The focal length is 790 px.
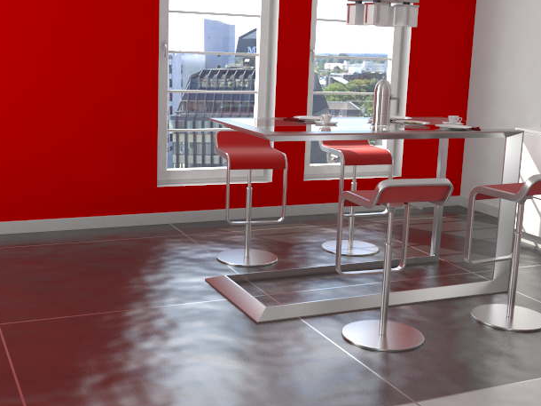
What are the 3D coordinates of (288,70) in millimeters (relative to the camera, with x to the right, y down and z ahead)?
(150, -1094, 6489)

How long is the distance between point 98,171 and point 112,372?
2.76 meters

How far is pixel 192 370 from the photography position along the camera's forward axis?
3.54 m

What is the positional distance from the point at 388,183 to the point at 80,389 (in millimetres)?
1617

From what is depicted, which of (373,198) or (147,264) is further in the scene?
(147,264)

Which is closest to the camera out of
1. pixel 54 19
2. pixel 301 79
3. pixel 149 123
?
pixel 54 19

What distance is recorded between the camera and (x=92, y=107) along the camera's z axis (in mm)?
5879

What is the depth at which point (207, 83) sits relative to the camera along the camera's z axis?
6.35 metres

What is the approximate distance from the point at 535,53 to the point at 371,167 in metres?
1.71

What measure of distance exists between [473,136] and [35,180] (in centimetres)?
318

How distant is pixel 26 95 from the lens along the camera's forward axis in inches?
223

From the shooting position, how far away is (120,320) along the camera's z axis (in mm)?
4128

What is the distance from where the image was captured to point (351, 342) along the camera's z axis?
155 inches

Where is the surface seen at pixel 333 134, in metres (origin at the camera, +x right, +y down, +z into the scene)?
(0.33, -0.36, 4.12)

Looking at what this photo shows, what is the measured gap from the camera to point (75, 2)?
18.6 feet

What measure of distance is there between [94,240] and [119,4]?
1743 millimetres

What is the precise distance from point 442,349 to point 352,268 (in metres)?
1.36

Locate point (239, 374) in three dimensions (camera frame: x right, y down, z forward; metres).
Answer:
(-0.14, 0.76, 3.52)

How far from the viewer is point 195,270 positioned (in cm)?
506

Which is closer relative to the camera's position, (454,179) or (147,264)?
(147,264)

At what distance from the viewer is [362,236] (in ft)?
20.1

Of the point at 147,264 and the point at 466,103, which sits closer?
the point at 147,264

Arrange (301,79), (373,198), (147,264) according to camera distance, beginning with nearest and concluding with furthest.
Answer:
1. (373,198)
2. (147,264)
3. (301,79)
